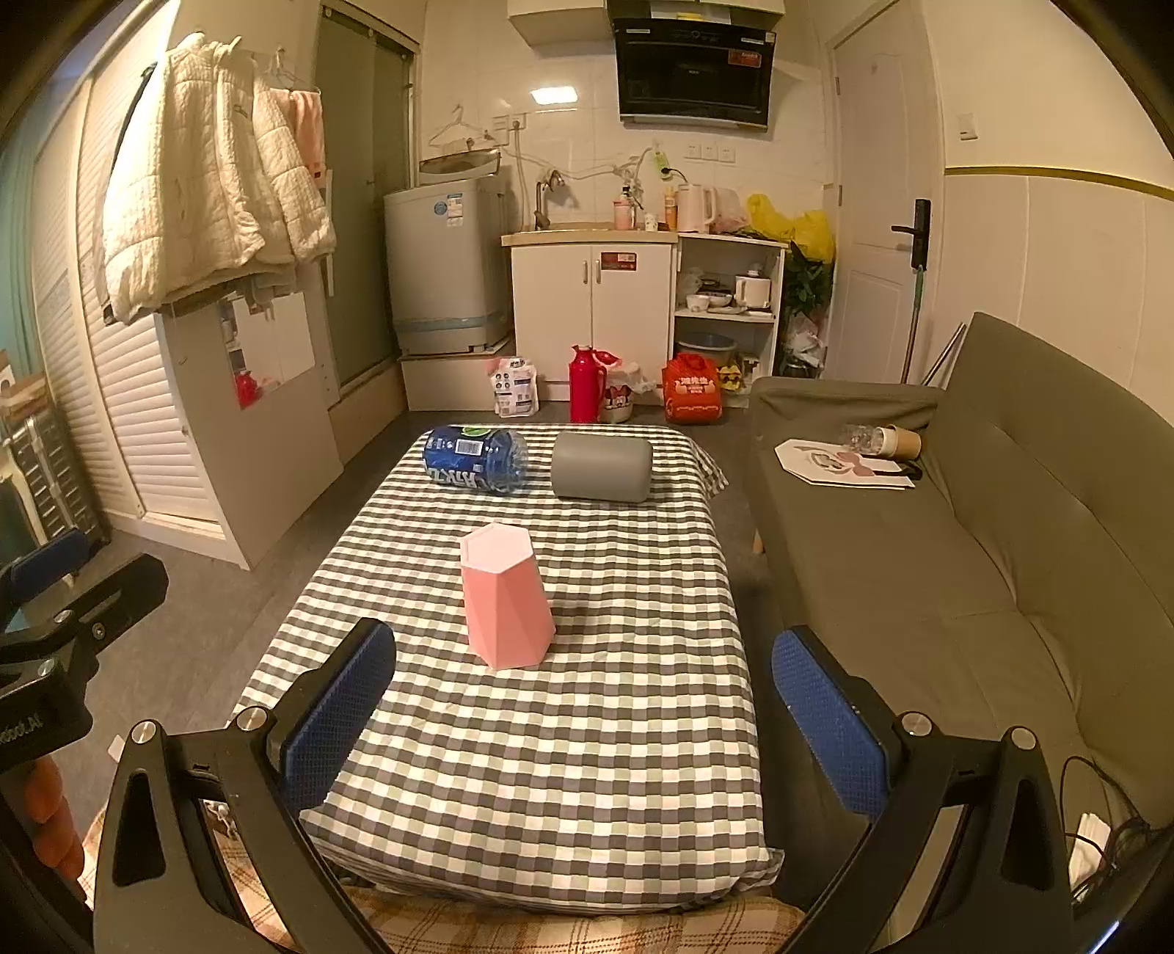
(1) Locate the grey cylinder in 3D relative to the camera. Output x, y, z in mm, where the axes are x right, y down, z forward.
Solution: (1, -29, 467)
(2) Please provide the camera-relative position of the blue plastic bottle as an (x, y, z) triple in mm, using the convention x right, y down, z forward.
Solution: (-114, -38, 482)
